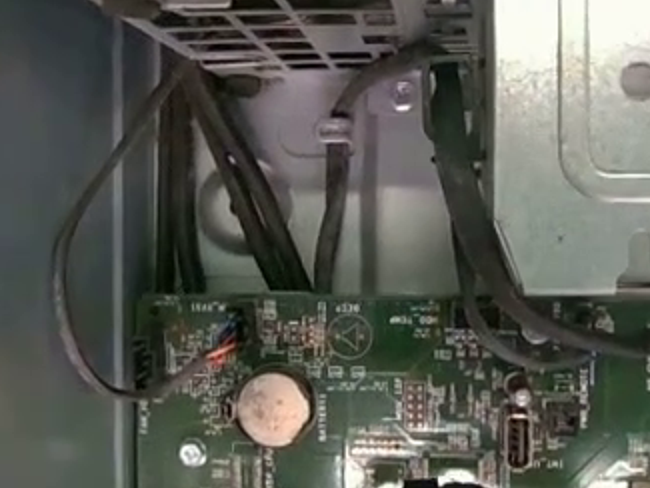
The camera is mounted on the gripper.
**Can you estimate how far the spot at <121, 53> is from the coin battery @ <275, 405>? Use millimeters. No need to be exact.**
103

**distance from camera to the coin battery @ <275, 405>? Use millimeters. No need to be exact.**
216

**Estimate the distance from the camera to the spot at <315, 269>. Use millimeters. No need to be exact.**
231

